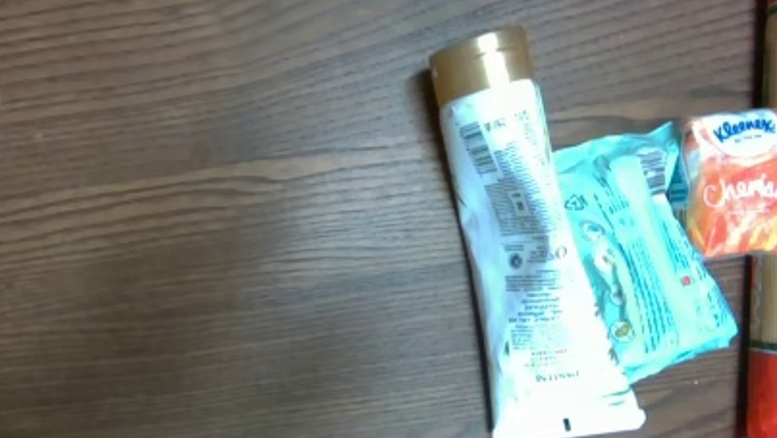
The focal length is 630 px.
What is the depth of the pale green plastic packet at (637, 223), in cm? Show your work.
Physical size ≈ 12.2 cm
Opposite edges: (610, 137), (680, 361)
Apparent size = √((680 − 610)² + (361 − 137)²) = 235 px
Depth = focal length × physical size / apparent size = 630 × 12.2 / 235 = 32.7 cm
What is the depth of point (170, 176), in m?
0.34
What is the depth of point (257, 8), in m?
0.33
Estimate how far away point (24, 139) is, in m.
0.33
